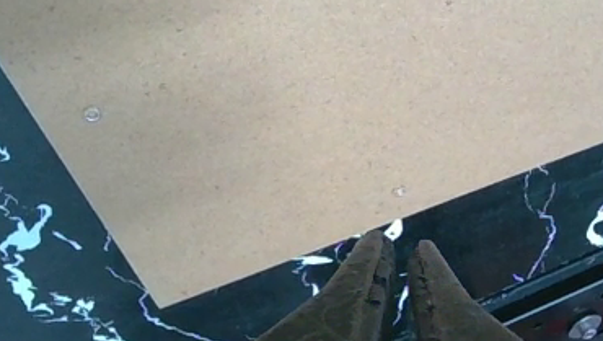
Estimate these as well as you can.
(1) How far from the camera would you say point (70, 155) is (m)? Reply in plain English.
Solution: Point (70, 155) sits 0.213 meters from the camera.
(2) Compute the depth of point (222, 178) in camera coordinates. Report lengths in m. Reply in plain English.
Solution: Looking through the camera, point (222, 178) is about 0.232 meters away.
(3) Along the viewing direction, how far away is point (242, 154) (m)? Reply in plain English.
Solution: Looking through the camera, point (242, 154) is about 0.228 meters away.
(4) As seen in the photo, which lies farther from the camera: point (400, 70) or point (299, 274)? Reply in plain English.
Solution: For point (400, 70) versus point (299, 274), the deeper object is point (299, 274).
(5) What distance is point (204, 212) from the camera at (m)? Reply in plain English.
Solution: Along the camera's viewing axis, point (204, 212) is 0.241 meters out.
